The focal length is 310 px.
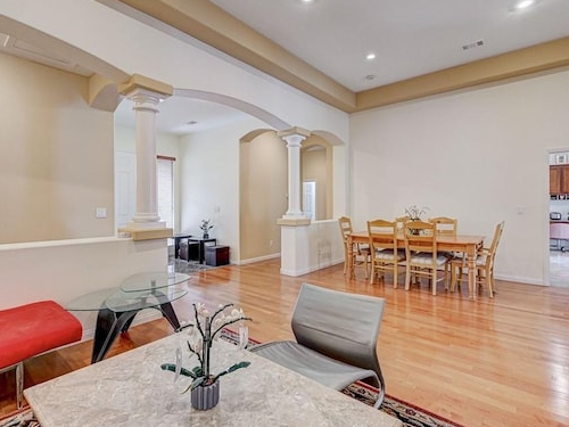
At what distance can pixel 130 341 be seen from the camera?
9.50ft

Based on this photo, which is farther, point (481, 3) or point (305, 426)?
point (481, 3)

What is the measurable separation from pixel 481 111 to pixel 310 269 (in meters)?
3.97

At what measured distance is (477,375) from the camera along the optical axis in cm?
239

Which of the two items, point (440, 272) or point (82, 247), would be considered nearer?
point (82, 247)

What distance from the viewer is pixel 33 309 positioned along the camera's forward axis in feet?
7.85

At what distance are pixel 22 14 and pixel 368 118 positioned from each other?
224 inches

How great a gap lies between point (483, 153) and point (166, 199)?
6754mm

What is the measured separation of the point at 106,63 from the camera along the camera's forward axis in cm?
282

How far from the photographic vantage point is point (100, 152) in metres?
4.24

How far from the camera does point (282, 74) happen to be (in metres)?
4.64

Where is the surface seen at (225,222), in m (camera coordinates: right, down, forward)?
(-1.34, 0.20, 6.96)

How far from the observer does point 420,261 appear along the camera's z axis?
4.51 m

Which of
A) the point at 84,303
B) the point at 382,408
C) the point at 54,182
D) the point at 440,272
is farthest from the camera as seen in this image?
the point at 440,272

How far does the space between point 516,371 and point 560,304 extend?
2.27 metres

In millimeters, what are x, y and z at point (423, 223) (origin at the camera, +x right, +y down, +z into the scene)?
(1906, 137, 4358)

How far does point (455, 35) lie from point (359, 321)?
4299 mm

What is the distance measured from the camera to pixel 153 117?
10.8 ft

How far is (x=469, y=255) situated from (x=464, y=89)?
120 inches

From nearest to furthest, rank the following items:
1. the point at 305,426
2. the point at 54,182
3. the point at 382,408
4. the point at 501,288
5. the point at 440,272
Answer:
the point at 305,426
the point at 382,408
the point at 54,182
the point at 501,288
the point at 440,272

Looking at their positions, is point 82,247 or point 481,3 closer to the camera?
point 82,247

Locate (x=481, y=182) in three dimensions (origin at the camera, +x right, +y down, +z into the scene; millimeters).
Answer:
(3308, -522, 5365)

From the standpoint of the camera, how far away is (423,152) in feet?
19.4
